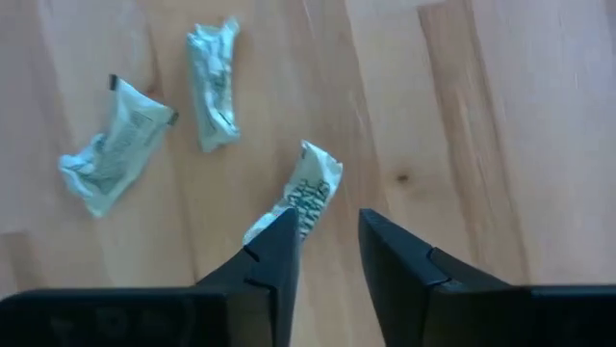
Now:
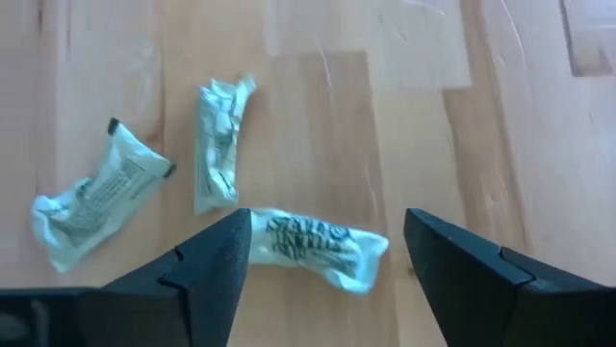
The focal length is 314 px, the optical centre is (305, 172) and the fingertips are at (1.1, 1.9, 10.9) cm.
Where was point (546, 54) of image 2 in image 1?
out of view
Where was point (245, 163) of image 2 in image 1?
[241, 101]
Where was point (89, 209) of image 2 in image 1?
[110, 160]
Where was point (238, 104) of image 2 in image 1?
[225, 46]
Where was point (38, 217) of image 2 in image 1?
[67, 173]
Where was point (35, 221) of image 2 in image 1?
[64, 176]
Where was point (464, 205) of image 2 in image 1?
[442, 114]
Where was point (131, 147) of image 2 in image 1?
[135, 100]
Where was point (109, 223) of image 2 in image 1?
[130, 170]
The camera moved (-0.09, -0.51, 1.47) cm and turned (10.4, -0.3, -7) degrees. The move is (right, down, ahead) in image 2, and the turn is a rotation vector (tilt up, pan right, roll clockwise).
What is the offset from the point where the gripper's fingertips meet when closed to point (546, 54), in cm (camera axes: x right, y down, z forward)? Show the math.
In image 1: out of view, so can't triangulate
Depth by eye ~ 12.8 cm
Right of the camera ~ 10.0 cm
Down from the camera ~ -4.9 cm
Offset = (right, down, depth) - fingertips = (10.0, -4.9, 12.8) - (1.1, 1.9, 10.9) = (8.9, -6.8, 1.9) cm
Between the fingers? no
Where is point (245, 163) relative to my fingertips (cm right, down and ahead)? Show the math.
In image 1: (241, 101)
Lens distortion: small
Without the rotation = (241, 101) rotated by (-10.4, 0.3, 7) degrees = (250, 152)
Disparity in y = 152 - 163 = -11 px
Pixels from centre = 152 - 172 = -20 px
Depth = (focal length * move down - pixels from centre * move ahead) / disparity = (314 * (-0.51) - (-20) * 1.47) / (-11) = (-160.14 - (-29.4)) / (-11) = -130.74 / (-11) = 11.9 cm
Right of the camera = (x - centre x) * depth / focal length = (245 - 305) * 11.9 / 314 = -2.3 cm
Down from the camera = (y - centre y) * depth / focal length = (163 - 172) * 11.9 / 314 = -0.3 cm
Offset = (right, down, depth) - fingertips = (-2.3, -0.3, 11.9) - (1.1, 1.9, 10.9) = (-3.4, -2.2, 1.0) cm
Between the fingers? no
